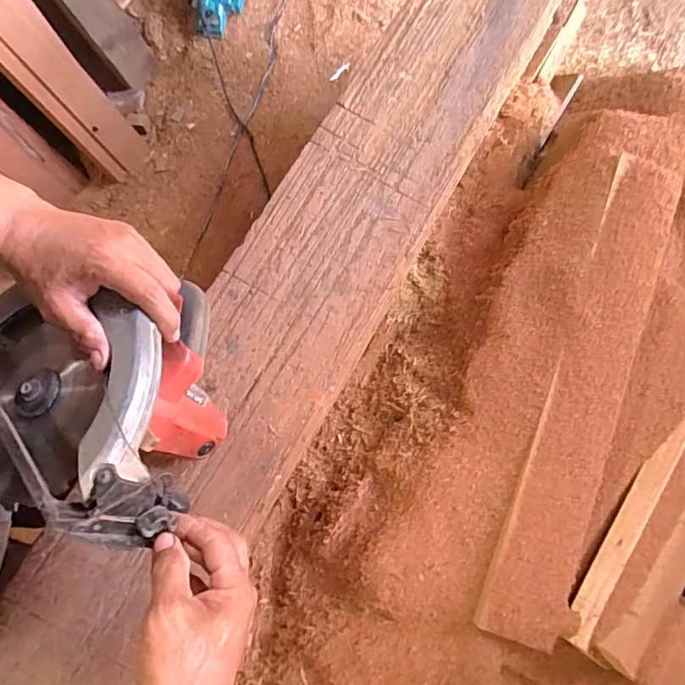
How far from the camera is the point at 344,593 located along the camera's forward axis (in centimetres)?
69.6

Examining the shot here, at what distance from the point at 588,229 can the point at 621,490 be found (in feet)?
1.23

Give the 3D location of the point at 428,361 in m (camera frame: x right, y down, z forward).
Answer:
(0.133, 0.030, 0.791)

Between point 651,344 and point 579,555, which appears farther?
point 651,344

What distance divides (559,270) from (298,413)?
430 mm

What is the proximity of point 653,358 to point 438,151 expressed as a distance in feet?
1.45

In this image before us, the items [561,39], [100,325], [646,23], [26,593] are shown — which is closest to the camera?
[100,325]

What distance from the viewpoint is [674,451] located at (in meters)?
0.72

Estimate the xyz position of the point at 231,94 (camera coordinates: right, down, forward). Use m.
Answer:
(-0.330, -0.739, 1.498)

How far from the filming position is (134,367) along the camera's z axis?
36.9cm

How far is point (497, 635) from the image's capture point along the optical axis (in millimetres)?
660

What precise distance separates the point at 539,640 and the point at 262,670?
1.222 ft

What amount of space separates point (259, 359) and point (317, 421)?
0.10 meters

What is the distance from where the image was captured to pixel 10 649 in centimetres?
53.7

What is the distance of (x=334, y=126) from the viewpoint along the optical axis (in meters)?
0.69

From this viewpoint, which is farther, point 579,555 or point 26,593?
point 579,555

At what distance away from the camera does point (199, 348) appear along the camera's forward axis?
0.47m

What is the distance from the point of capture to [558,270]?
732 millimetres

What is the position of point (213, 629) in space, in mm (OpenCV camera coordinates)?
(-83, 185, 332)

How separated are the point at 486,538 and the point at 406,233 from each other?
420 mm

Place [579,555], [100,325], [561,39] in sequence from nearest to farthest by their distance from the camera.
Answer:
1. [100,325]
2. [579,555]
3. [561,39]

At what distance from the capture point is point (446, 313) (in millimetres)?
822

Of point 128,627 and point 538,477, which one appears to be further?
point 538,477
